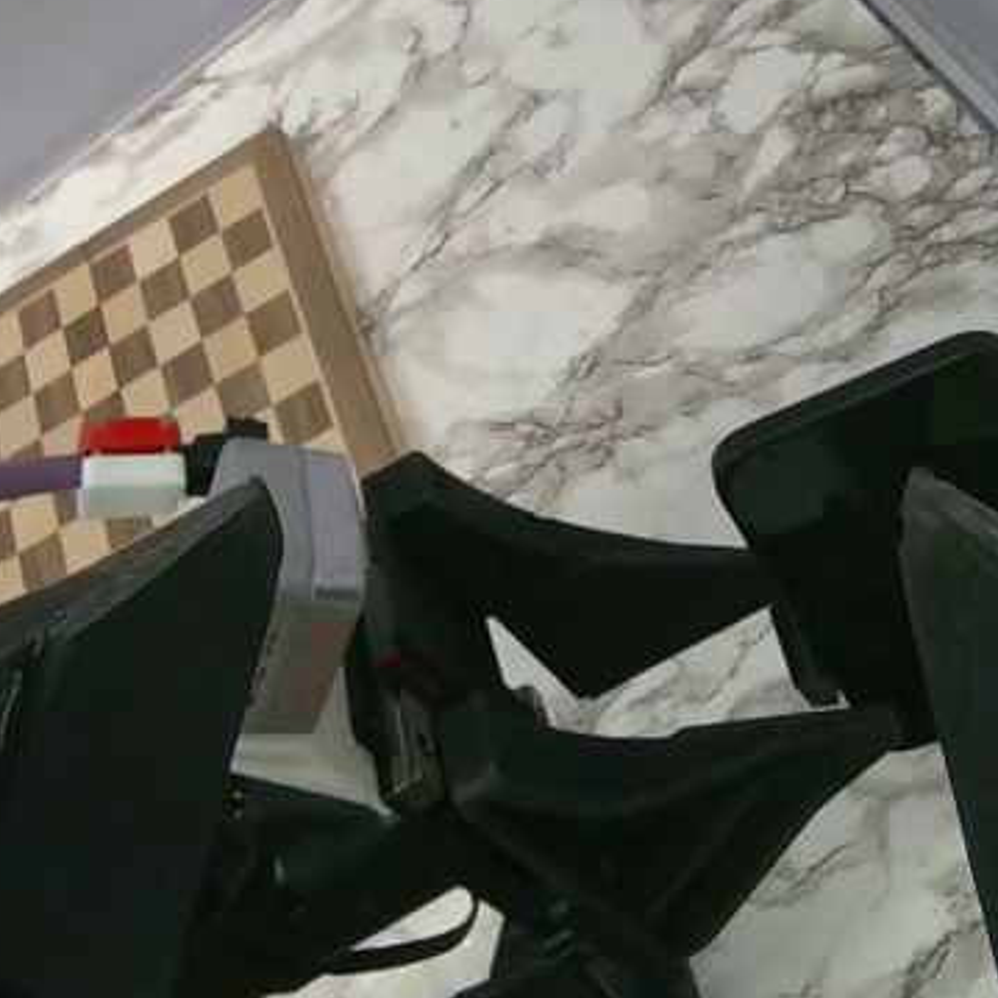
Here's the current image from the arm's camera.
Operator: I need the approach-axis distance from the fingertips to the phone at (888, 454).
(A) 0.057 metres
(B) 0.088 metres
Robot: (A)
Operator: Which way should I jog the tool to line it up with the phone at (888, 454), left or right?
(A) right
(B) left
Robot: (A)
